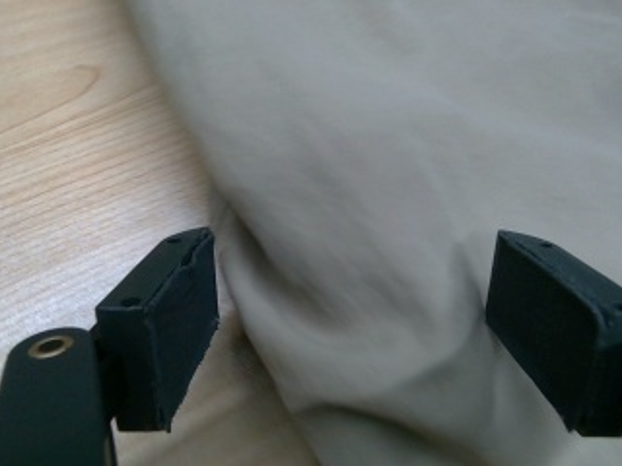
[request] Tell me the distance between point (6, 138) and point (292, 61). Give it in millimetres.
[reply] It's about 98 mm.
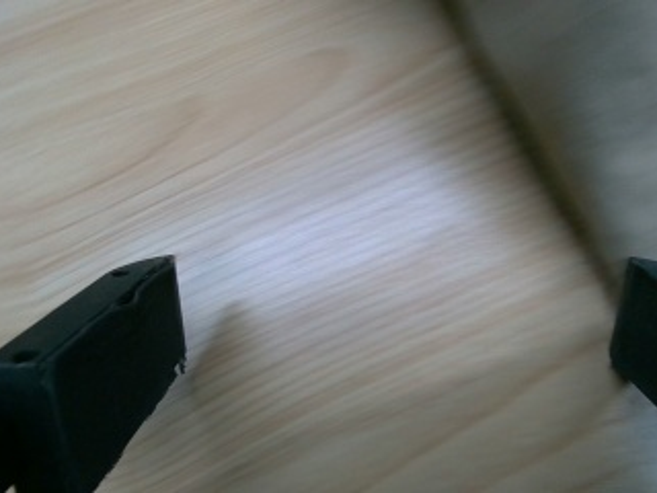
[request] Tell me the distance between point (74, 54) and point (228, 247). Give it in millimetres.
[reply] It's about 81 mm.
